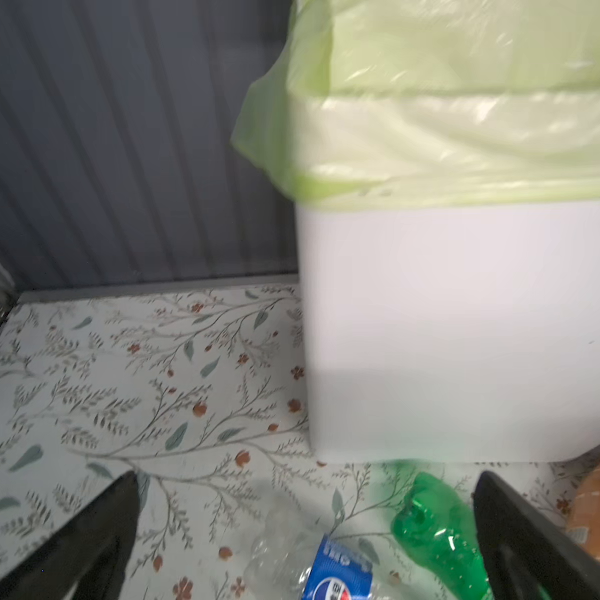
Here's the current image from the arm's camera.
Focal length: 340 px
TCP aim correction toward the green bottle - 100 mm right, then 175 mm down
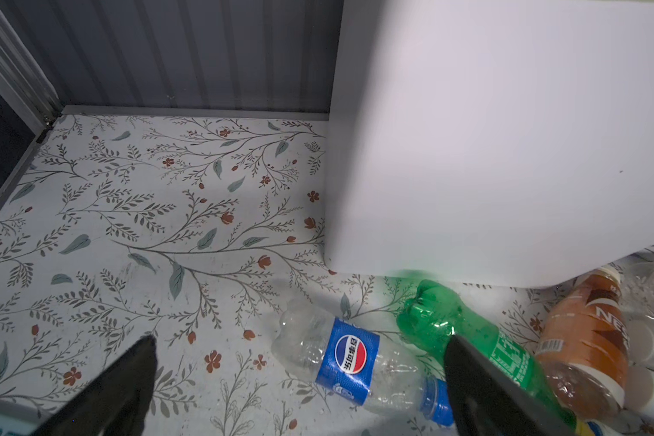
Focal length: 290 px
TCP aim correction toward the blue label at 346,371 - 40 mm right, then 143 mm down
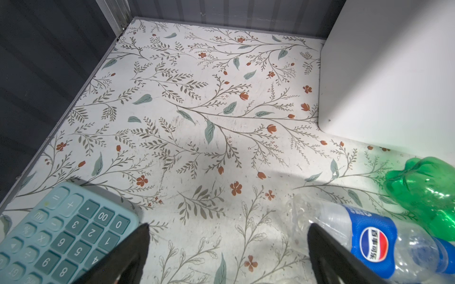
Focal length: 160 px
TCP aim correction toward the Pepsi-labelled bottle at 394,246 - 151 mm right, then 55 mm down
